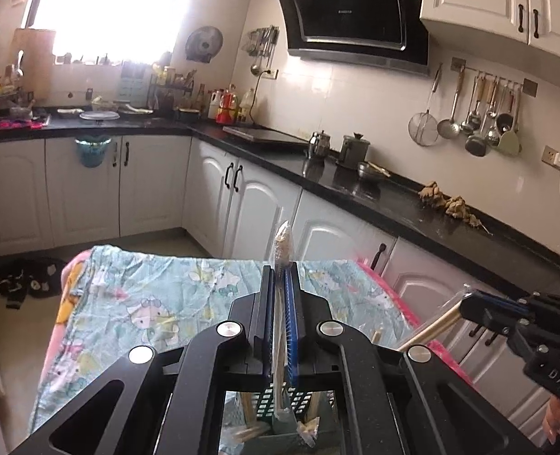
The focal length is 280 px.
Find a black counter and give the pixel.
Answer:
[367,188]

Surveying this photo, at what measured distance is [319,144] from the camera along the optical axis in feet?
4.214

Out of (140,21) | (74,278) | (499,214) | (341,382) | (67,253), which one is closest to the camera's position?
(341,382)

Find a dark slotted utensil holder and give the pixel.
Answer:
(282, 409)

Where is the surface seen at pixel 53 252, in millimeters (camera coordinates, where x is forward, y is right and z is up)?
(1139, -1210, -158)

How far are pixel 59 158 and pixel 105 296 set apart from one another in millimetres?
959

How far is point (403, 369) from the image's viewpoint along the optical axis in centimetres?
6.4

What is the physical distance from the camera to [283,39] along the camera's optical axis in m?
1.597

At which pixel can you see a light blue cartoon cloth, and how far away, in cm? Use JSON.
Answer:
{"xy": [148, 306], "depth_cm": 48.6}

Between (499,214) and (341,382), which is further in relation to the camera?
(499,214)

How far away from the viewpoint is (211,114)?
1777 millimetres

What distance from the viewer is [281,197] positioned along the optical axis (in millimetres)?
1086

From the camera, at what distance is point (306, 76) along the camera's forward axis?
154.1 cm

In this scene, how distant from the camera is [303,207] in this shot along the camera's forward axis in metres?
1.018

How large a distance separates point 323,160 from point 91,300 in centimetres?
116.5

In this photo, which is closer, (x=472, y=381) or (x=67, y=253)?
(x=472, y=381)

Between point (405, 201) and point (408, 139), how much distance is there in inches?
16.19

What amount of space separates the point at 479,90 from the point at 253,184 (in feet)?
3.671

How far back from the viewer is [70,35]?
3.474 feet

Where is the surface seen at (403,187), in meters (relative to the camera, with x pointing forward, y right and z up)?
(1.218, 0.581, 0.181)
